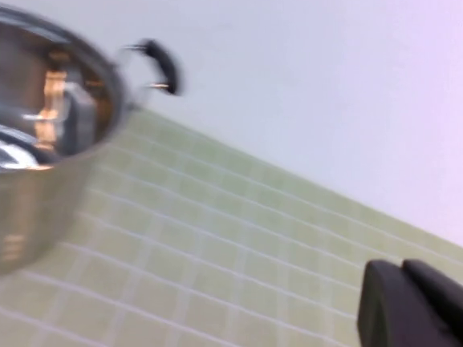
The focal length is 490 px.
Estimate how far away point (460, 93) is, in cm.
57.2
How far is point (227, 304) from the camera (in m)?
0.452
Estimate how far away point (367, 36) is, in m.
0.553
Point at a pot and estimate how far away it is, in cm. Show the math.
Pixel: (22, 131)
Opposite edges: (42, 19), (42, 252)
Apparent size = 252 - 19 = 233 px
True size: about 21.3 cm
Depth = focal length * true size / apparent size = 490 * 21.3 / 233 = 44.8 cm
